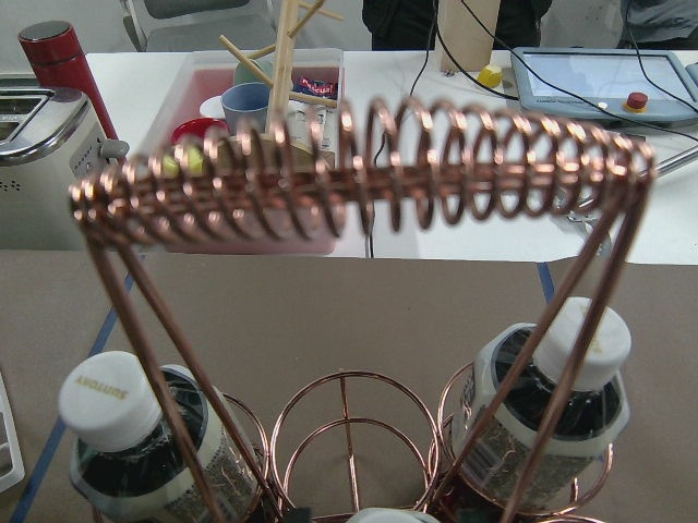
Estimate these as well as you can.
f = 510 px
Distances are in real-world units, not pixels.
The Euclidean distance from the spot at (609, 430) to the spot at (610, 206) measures 146 mm.
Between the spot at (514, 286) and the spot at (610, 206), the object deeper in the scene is the spot at (514, 286).
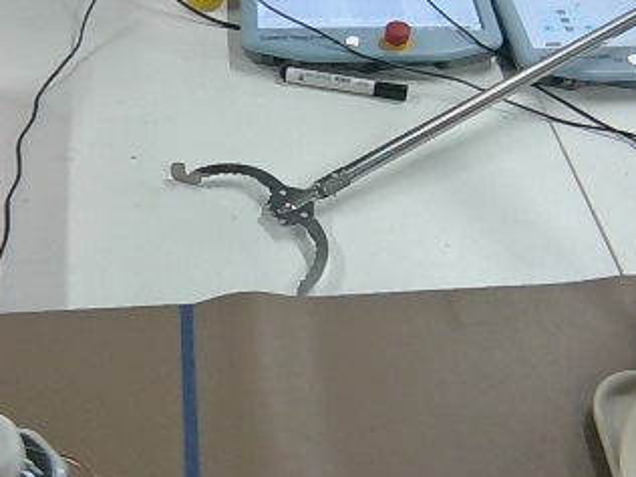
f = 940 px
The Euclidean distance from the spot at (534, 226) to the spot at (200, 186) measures 328 mm.
